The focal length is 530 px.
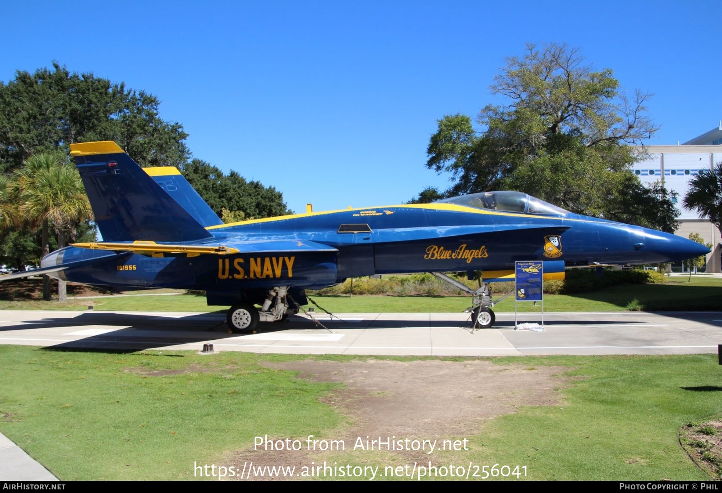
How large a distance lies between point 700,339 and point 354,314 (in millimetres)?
10541

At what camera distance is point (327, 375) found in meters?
9.34

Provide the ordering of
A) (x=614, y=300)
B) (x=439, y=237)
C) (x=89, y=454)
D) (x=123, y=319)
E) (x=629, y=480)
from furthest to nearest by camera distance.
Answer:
1. (x=614, y=300)
2. (x=123, y=319)
3. (x=439, y=237)
4. (x=89, y=454)
5. (x=629, y=480)

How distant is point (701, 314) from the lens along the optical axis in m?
17.1

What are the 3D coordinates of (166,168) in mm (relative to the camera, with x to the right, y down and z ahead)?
(-6505, -2600, 17750)

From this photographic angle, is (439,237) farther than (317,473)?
Yes

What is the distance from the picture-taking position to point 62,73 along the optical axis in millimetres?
45656

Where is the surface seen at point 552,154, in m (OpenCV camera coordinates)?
(10.72, -5.16, 29.73)

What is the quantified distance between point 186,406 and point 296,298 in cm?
987

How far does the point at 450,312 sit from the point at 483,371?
10.1 metres

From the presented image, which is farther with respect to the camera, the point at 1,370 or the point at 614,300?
the point at 614,300

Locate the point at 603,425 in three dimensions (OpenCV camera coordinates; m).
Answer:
(2.78, 2.05, 6.07)

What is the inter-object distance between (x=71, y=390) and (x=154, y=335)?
6.42 metres

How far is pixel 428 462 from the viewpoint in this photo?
506 cm

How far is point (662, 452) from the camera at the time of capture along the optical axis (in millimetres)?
5152

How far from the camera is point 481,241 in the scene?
566 inches

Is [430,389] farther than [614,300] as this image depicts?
No

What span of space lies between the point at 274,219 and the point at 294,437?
10343 millimetres

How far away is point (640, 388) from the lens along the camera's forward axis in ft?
25.2

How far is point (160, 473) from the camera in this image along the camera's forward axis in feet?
15.9

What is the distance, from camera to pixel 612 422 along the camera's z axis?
20.2ft

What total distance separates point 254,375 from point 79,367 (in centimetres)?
369

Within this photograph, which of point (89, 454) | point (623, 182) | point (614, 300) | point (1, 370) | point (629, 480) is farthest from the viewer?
point (623, 182)
